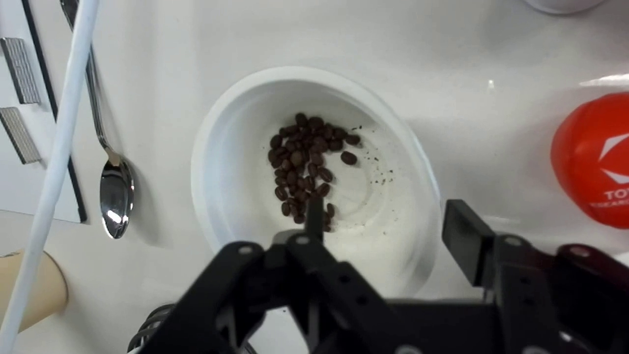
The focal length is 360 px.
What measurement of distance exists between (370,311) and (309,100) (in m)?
0.152

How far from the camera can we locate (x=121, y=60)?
0.297 metres

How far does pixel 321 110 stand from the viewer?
8.71 inches

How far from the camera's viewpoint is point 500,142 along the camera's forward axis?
0.198m

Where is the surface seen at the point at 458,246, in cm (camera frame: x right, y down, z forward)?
(5.9, 2.8, 15.1)

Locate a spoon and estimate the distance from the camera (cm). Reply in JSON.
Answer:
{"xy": [117, 197], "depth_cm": 31.6}

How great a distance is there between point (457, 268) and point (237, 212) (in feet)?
0.481

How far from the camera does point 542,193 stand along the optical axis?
197 mm

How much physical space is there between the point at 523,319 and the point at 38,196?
1.579 ft

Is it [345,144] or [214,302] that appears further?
[345,144]

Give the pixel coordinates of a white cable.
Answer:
[56, 157]

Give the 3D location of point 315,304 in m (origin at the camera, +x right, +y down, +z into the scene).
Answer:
(0.000, 0.035, 0.100)

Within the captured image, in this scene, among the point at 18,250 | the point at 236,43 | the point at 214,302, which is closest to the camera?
the point at 214,302

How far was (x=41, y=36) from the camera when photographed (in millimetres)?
327

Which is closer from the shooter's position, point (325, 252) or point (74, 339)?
point (325, 252)

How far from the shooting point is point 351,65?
0.220 m

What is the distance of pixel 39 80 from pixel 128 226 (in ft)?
0.522

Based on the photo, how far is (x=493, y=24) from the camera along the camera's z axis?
0.184 metres

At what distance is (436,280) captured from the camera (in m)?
0.239
